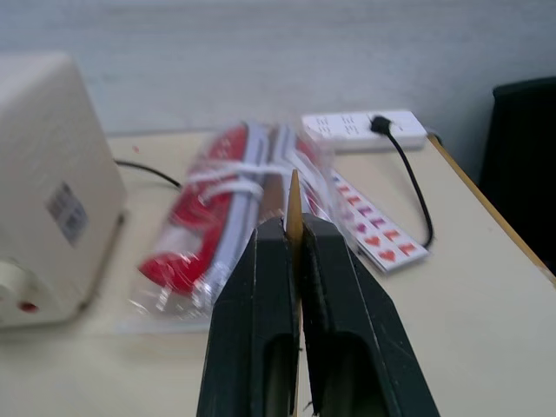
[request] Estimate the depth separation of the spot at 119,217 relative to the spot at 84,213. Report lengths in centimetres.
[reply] 10.9cm.
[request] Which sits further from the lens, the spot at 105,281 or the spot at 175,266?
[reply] The spot at 105,281.
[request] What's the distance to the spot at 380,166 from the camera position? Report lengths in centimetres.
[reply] 48.4cm.
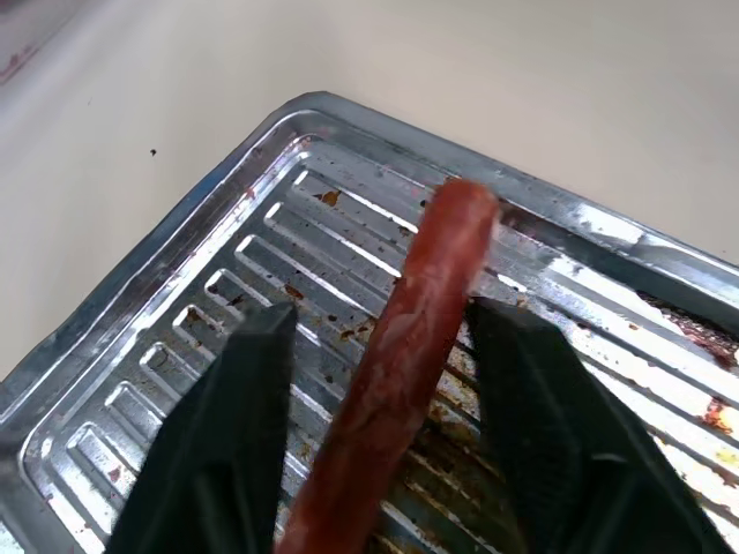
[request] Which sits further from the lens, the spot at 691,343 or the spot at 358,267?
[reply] The spot at 358,267.
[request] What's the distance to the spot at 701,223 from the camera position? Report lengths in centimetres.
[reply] 10.3cm.
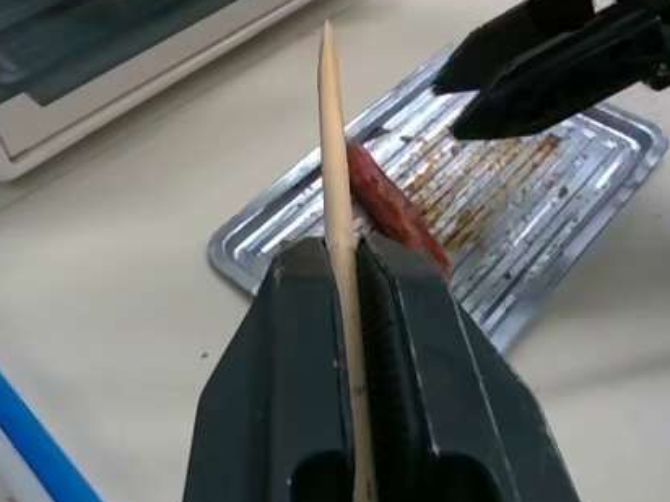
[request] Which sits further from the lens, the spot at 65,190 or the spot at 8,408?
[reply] The spot at 65,190.
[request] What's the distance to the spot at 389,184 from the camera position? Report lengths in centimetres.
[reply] 31.7cm.
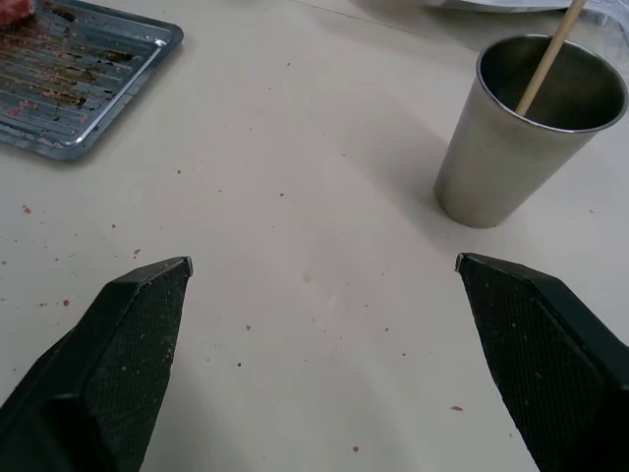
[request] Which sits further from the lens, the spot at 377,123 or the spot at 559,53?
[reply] The spot at 377,123.
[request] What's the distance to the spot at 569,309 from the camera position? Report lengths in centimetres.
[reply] 6.7cm.
